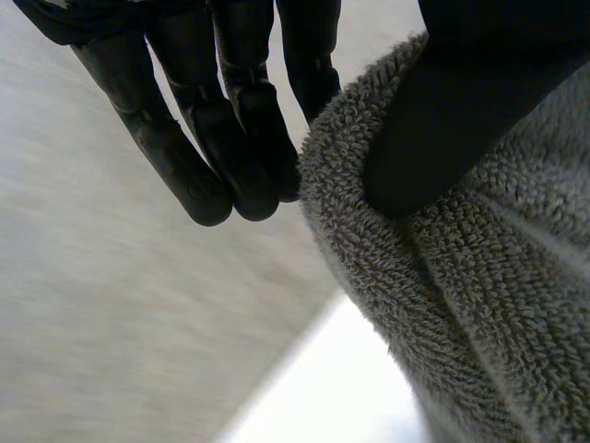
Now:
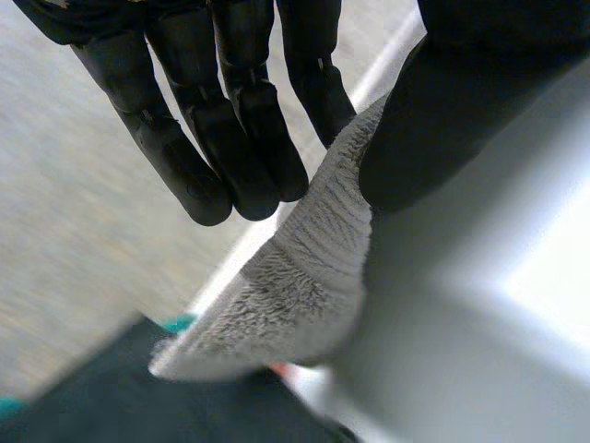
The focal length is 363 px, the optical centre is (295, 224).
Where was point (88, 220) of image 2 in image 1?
[49, 413]
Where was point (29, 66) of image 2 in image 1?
[31, 233]
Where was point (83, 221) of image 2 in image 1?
[42, 416]
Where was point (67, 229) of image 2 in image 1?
[19, 426]
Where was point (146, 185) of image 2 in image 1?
[131, 368]
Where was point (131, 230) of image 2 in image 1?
[101, 426]
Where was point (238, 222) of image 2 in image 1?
[235, 417]
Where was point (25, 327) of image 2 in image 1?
out of view
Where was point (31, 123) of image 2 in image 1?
[14, 294]
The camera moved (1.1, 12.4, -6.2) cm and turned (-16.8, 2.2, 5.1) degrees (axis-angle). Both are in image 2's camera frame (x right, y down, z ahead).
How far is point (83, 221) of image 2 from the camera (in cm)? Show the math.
Match in image 1: (42, 416)
Lens distortion: small
With the camera's turn undone = (42, 416) rotated by (16.8, -2.2, -5.1) degrees = (62, 318)
Shift in y = 318 - 221 = 97 px
Pixels from centre = 318 - 224 = 94 px
Depth = (focal length · move down - pixels from centre · move ahead) / shift = (363 · 12.4 - 94 · (-6.2)) / 97 = (4501.2 - (-582.8)) / 97 = 5084 / 97 = 52.4 cm
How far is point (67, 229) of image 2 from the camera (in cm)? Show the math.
Match in image 1: (19, 426)
Lens distortion: small
With the camera's turn undone = (19, 426) rotated by (16.8, -2.2, -5.1) degrees = (43, 328)
Shift in y = 328 - 229 = 99 px
Pixels from centre = 328 - 224 = 104 px
Depth = (focal length · move down - pixels from centre · move ahead) / shift = (363 · 12.4 - 104 · (-6.2)) / 99 = (4501.2 - (-644.8)) / 99 = 5146 / 99 = 52.0 cm
